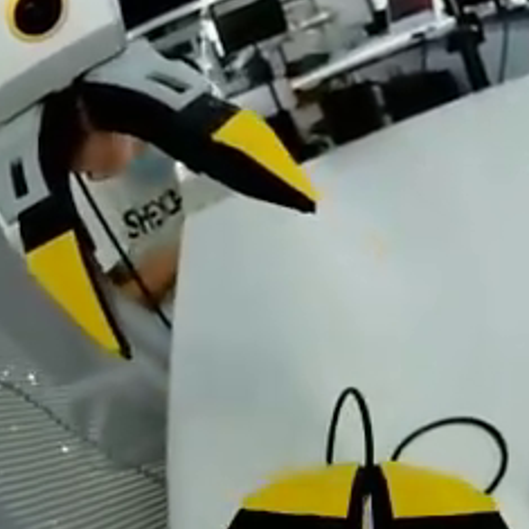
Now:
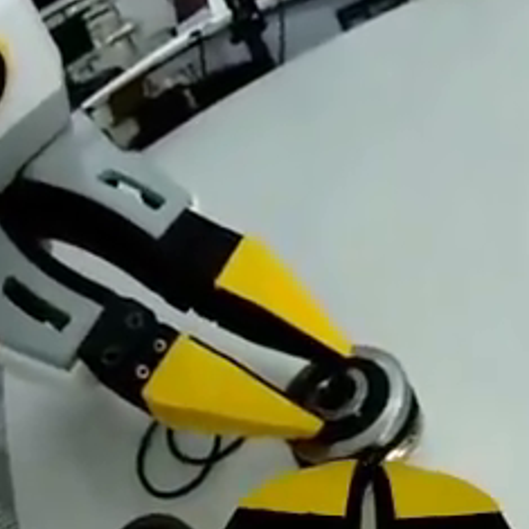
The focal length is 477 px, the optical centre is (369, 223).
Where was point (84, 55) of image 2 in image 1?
[275, 35]
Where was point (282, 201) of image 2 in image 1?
[521, 234]
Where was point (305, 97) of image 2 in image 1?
out of view
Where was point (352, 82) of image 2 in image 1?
out of view
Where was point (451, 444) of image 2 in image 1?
out of view
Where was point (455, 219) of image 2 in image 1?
out of view
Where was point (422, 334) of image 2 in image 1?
out of view
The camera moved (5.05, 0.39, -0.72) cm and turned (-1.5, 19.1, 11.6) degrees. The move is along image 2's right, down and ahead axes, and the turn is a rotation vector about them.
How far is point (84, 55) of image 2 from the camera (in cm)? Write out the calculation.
Same point in image 1: (275, 35)
Lens distortion: too large to triangulate
Depth by eye ≈ 269.0 cm
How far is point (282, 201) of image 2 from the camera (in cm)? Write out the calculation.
Same point in image 1: (521, 234)
Lens distortion: too large to triangulate
Depth by eye ≈ 29.9 cm
